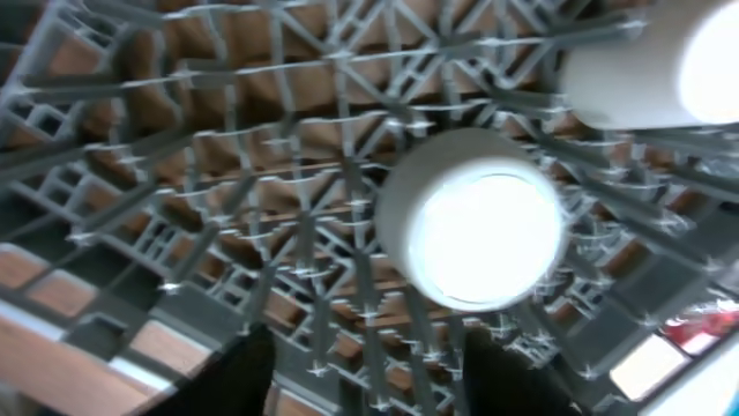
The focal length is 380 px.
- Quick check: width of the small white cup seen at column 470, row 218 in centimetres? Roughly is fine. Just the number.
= 11
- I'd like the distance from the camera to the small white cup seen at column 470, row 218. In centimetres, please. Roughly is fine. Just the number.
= 21
